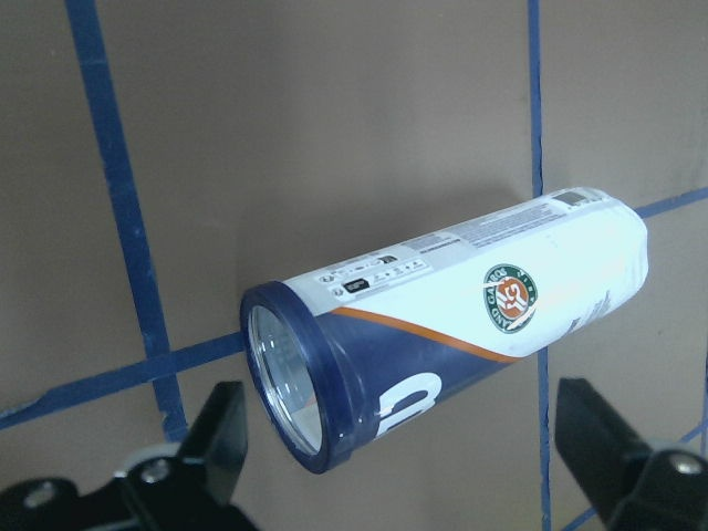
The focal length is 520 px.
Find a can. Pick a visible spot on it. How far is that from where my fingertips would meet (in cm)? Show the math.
Where the fingertips would meet: at (400, 389), depth ≈ 15.9 cm
Can: at (360, 342), depth ≈ 18.4 cm
Ahead = object depth - fingertip depth = 18.4 - 15.9 = 2.5 cm
Right of the fingertips ≈ -1.2 cm
Down from the fingertips ≈ -1.1 cm
Total distance = √(ahead² + right² + down²) = √(2.5² + (-1.2)² + (-1.1)²) = 3.0 cm
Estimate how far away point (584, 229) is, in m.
0.256
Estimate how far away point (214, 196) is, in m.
0.221
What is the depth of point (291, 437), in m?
0.210
